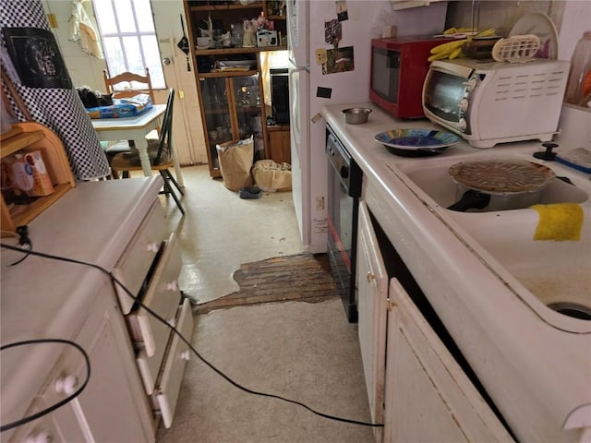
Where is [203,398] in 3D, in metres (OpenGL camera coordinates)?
(-0.37, -0.71, -1.57)

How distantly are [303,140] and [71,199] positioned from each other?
4.28ft

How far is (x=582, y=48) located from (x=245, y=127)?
3028 millimetres

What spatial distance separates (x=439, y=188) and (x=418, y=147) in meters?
0.14

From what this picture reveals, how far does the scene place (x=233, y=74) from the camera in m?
3.56

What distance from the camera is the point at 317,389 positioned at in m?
1.58

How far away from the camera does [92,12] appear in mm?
3807

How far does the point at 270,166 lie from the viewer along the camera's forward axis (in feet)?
11.8

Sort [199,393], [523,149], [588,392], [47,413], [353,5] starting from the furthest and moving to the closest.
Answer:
[353,5] → [199,393] → [523,149] → [47,413] → [588,392]

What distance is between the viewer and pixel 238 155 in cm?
347

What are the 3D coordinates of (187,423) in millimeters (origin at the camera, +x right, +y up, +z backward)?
(-407, -764, -1476)

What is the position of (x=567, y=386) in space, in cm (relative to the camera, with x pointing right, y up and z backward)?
(30, -18, -43)

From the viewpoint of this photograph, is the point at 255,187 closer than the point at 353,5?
No

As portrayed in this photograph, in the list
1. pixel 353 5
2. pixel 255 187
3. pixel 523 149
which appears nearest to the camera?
pixel 523 149

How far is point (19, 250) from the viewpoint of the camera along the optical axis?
35.5 inches

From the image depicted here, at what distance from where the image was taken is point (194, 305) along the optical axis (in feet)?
6.89

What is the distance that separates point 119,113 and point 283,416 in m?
2.40

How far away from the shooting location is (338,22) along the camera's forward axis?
1957 millimetres

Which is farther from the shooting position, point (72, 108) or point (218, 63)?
point (218, 63)

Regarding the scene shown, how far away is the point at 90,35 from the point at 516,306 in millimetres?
4405

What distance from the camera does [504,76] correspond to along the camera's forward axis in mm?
1165

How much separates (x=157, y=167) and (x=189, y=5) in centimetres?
152

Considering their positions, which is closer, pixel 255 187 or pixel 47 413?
pixel 47 413
